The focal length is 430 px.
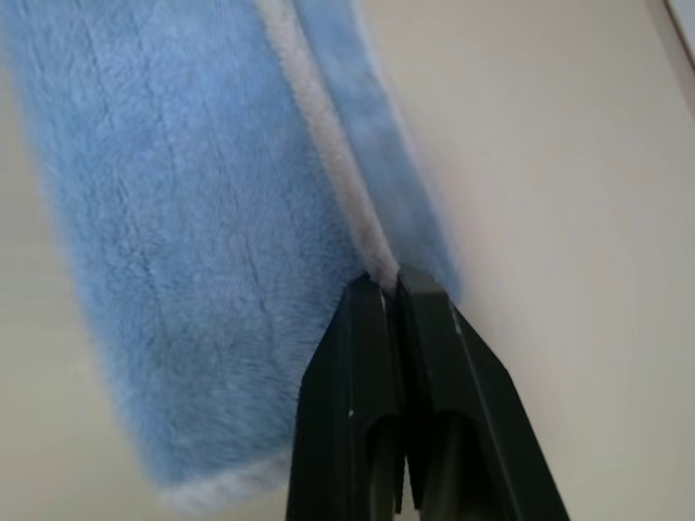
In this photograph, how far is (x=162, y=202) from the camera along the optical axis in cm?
9.9

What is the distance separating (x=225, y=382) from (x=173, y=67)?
7.7cm

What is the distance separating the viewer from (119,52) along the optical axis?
103 millimetres

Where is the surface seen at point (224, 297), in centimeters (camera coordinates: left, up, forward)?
(2.7, -0.9, 9.6)

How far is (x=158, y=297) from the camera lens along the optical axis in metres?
0.093

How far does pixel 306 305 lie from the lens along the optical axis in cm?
9.5

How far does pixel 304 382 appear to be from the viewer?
0.216ft

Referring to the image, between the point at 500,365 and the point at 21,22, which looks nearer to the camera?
the point at 500,365

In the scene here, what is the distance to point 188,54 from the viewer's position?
10.6 centimetres

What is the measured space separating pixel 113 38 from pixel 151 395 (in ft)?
0.280

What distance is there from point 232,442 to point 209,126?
0.240 ft

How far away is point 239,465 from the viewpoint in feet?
0.290

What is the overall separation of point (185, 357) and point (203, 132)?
53mm

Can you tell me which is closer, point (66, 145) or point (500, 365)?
point (500, 365)

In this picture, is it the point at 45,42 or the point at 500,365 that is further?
the point at 45,42

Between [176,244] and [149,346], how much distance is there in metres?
0.023

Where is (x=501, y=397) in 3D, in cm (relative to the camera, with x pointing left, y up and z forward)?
(-2.3, -2.0, 6.2)

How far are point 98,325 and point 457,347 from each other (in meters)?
0.075

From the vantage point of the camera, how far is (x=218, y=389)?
9.0 cm

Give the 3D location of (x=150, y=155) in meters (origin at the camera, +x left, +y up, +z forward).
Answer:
(0.046, 0.025, 0.101)

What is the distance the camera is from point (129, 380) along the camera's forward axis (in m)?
0.088
